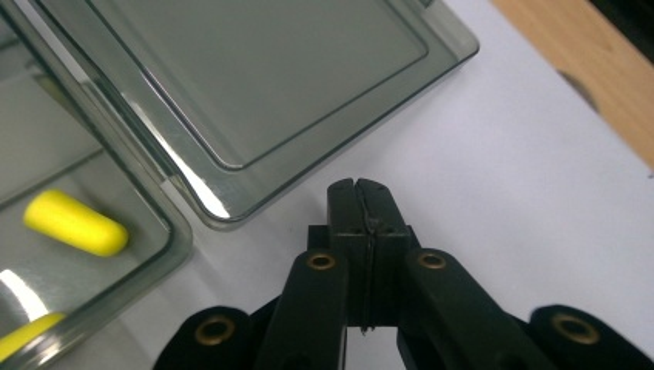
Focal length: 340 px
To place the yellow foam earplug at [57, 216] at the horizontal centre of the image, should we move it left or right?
right
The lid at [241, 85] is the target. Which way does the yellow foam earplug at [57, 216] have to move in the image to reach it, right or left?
right
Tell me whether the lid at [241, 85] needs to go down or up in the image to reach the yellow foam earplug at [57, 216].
down
